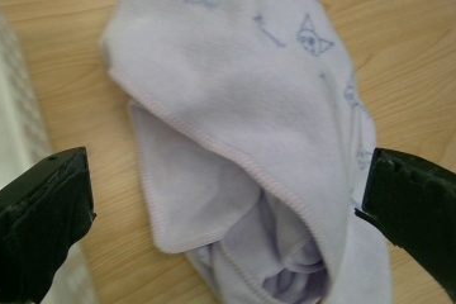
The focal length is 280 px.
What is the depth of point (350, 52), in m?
0.266
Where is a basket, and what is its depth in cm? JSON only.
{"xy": [0, 81], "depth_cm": 12.0}
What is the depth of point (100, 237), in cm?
19.0
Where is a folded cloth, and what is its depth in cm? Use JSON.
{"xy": [247, 127], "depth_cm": 15.7}
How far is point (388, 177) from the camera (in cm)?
8.0
